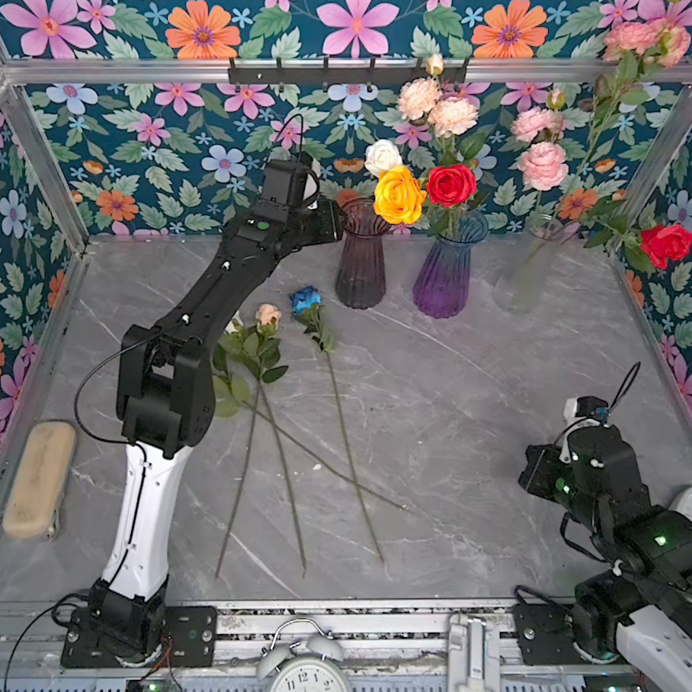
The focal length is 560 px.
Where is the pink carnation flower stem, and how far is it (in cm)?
(543, 159), 87.4 cm
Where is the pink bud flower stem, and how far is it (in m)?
(664, 36), 0.858 m
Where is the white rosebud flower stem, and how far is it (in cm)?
(381, 155), 74.5 cm
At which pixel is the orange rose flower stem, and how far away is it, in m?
(399, 197), 0.700 m
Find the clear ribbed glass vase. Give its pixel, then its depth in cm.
(533, 270), 102.7 cm
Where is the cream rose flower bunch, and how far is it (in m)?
(426, 99), 0.880 m
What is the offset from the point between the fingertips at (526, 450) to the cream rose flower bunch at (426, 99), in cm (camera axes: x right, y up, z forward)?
-13.7, 53.7, 5.4
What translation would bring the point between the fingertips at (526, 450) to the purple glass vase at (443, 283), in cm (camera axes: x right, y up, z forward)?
-8.0, 24.8, 19.4
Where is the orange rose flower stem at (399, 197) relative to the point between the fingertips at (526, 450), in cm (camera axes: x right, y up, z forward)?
-20.6, 35.3, -12.6
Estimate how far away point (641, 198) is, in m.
1.145
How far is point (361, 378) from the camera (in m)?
1.009
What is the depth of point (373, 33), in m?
0.910
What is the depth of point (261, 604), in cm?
78.4
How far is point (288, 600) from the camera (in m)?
0.782
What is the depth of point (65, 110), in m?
1.015
